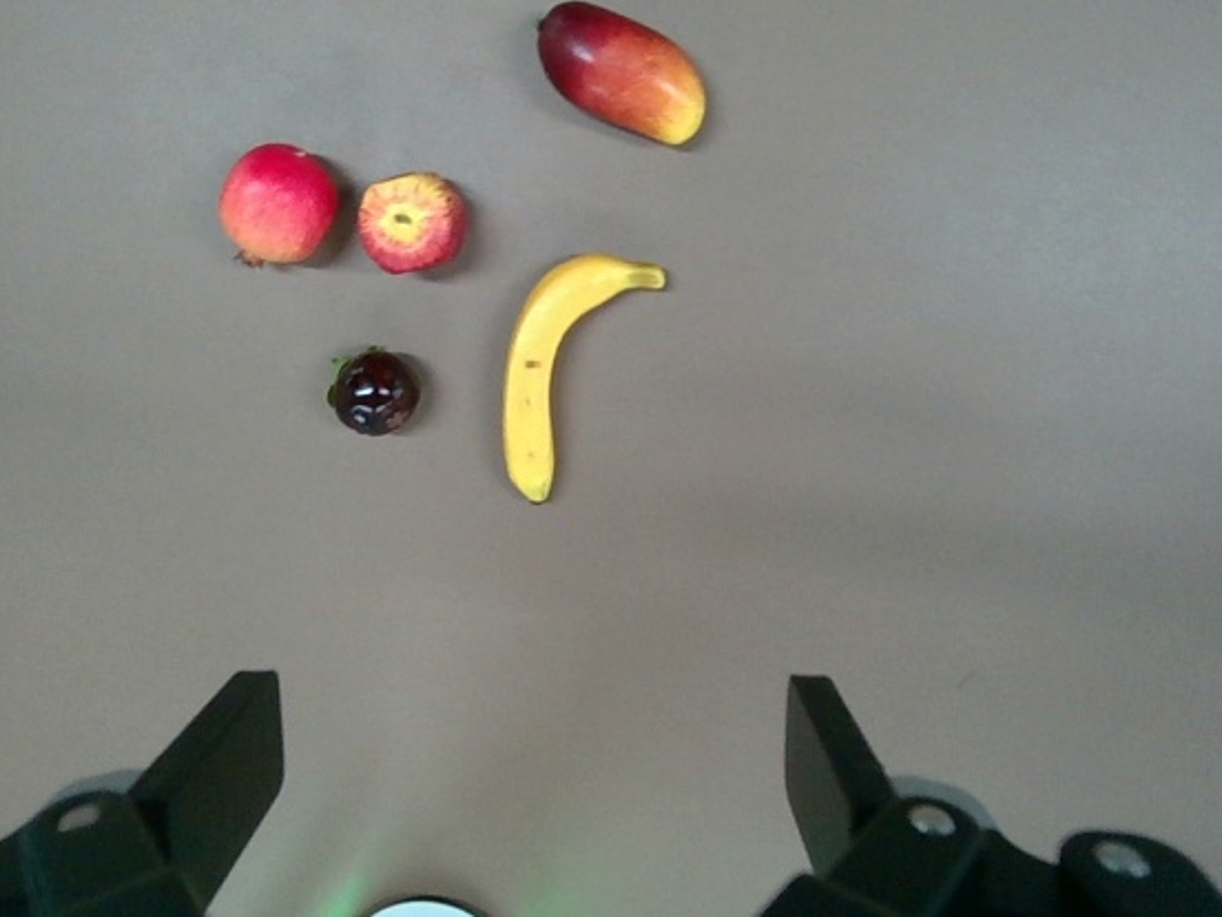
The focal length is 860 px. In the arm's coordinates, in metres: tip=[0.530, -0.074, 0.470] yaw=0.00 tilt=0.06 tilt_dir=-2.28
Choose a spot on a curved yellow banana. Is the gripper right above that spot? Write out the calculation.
Curved yellow banana: pixel (587, 280)
Where the gripper would land: (599, 392)
Offset right in the image: about -0.005 m
Offset up in the image: about 0.082 m
Image right, in the arm's axes = (cos(yaw), sin(yaw)) = (cos(0.00), sin(0.00)) = (1.000, 0.000)
Image up, in the arm's axes = (-sin(yaw), cos(yaw)) = (0.000, 1.000)
Move = offset right * image right + offset up * image up = -0.005 * (1.000, 0.000) + 0.082 * (0.000, 1.000) = (-0.005, 0.082) m
New position = tip + move = (0.530, -0.074) + (-0.005, 0.082) = (0.525, 0.008) m
Distance to move = sqrt((-0.005)^2 + 0.082^2) = 0.082 m
Lined up (within 0.02 m)? 0.082 >= 0.02, so no
